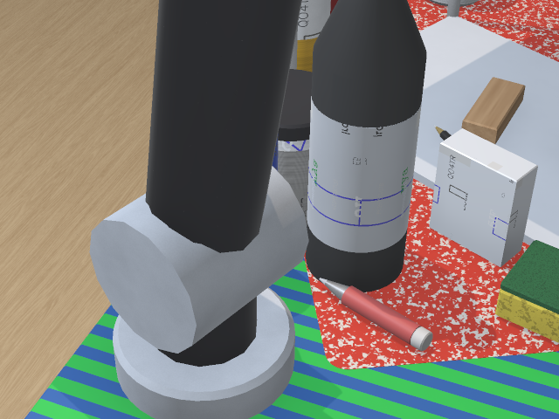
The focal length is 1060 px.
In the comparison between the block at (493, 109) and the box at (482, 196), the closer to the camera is the box.
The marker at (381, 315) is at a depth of 30 inches.
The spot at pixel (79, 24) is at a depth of 115 inches.
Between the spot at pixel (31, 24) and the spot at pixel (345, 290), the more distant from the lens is the spot at pixel (31, 24).
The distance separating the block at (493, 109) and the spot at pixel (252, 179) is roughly 16 inches.
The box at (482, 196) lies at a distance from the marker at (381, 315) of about 5 inches.
